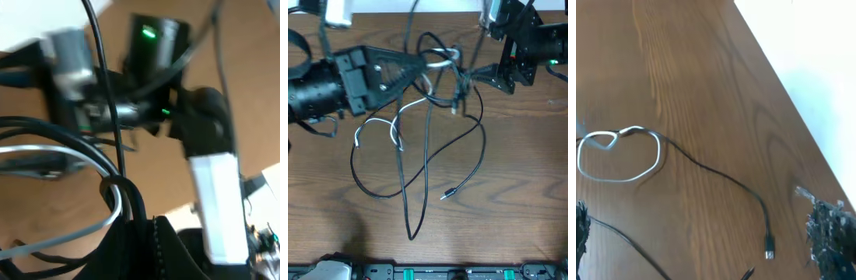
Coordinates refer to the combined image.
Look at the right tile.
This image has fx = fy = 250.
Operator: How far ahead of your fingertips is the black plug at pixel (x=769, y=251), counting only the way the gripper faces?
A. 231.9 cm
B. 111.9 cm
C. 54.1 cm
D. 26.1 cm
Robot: D
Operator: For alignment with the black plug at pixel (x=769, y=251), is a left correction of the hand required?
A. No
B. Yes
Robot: A
